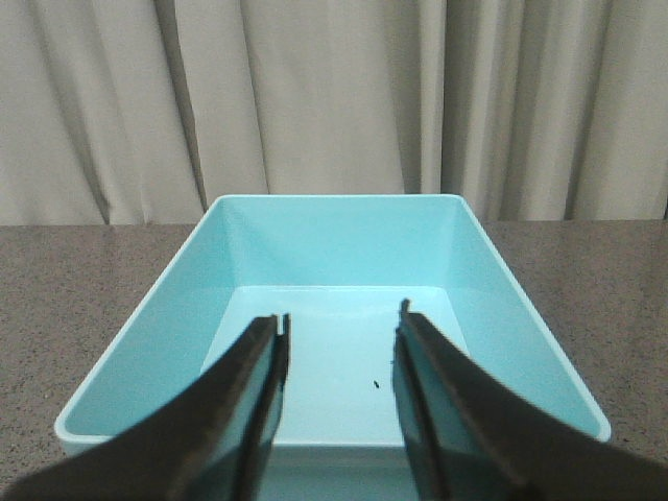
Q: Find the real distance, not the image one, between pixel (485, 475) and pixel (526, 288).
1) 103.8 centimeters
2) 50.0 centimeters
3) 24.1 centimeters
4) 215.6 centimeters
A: 2
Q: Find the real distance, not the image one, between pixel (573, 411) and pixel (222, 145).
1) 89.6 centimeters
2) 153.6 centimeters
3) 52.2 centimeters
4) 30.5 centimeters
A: 3
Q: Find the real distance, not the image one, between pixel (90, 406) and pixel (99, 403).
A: 0.9 centimeters
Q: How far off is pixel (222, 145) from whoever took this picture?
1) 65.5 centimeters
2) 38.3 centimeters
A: 1
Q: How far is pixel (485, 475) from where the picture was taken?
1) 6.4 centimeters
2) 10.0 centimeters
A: 1
